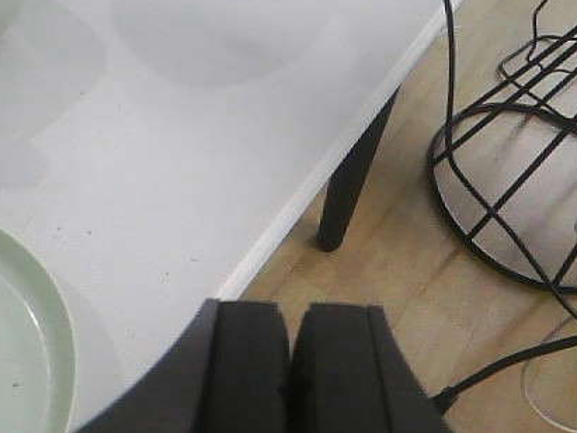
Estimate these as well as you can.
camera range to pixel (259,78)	17.2 inches.
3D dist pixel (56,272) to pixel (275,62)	7.8 inches.
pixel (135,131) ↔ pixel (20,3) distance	3.6 inches.
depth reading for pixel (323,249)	50.7 inches.
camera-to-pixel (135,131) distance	15.6 inches.
